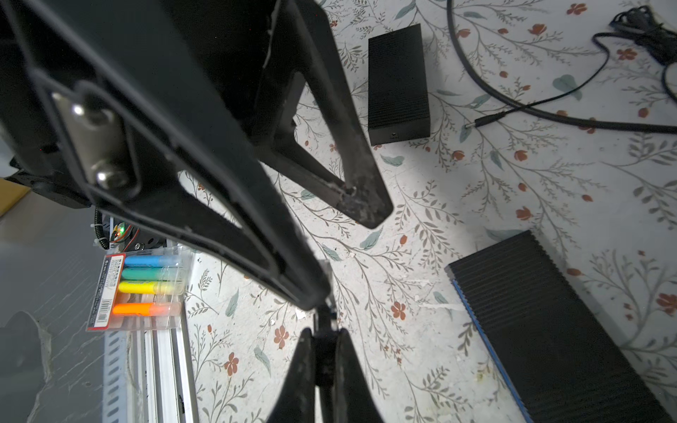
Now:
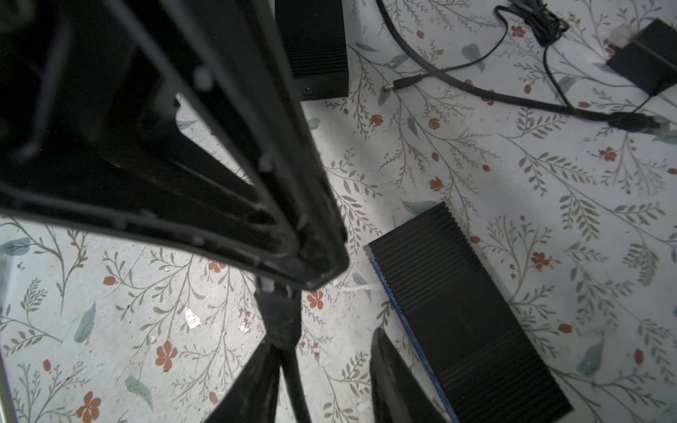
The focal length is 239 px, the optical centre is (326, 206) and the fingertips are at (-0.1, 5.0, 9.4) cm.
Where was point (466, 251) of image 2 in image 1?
[557, 281]
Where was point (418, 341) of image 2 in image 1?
[504, 367]
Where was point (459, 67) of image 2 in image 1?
[550, 99]
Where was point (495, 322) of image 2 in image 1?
[599, 359]
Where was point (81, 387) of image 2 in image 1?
[228, 348]
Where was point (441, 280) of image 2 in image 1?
[527, 307]
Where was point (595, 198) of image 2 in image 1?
out of view
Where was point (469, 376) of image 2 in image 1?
[563, 410]
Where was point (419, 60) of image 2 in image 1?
[502, 98]
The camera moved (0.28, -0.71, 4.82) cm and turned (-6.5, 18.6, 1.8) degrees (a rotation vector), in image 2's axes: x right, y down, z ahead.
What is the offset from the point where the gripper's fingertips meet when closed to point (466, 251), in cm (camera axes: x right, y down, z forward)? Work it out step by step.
Match in image 1: (557, 281)
Lens distortion: small
Corrected for the turn = (557, 281) rotated by (6.5, -18.6, -1.8) degrees = (438, 235)
Parallax in x = 438 - 466 = -28 px
Pixels from centre = 438 - 326 = 112 px
Depth = (focal length · move right - pixels from centre · move ahead) / parallax = (239 · 0.28 - 112 · 4.82) / (-28) = (66.92 - 539.84) / (-28) = -472.92 / (-28) = 16.9 cm
Right of the camera ≈ 10.0 cm
Down from the camera ≈ 3.0 cm
Offset = (right, down, depth) - fingertips = (10.0, 3.0, 16.9) - (-0.1, 5.0, 9.4) = (10.1, -2.0, 7.5) cm
Would closing now pinch that exact spot? no
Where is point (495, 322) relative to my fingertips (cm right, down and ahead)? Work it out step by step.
Match in image 1: (599, 359)
Lens distortion: small
Corrected for the turn = (599, 359) rotated by (6.5, -18.6, -1.8) degrees = (460, 288)
Parallax in x = 460 - 495 = -35 px
Pixels from centre = 460 - 326 = 134 px
Depth = (focal length · move right - pixels from centre · move ahead) / parallax = (239 · 0.28 - 134 · 4.82) / (-35) = (66.92 - 645.88) / (-35) = -578.96 / (-35) = 16.5 cm
Right of the camera ≈ 11.8 cm
Down from the camera ≈ 7.5 cm
Offset = (right, down, depth) - fingertips = (11.8, 7.5, 16.5) - (-0.1, 5.0, 9.4) = (11.9, 2.5, 7.1) cm
Would closing now pinch that exact spot? no
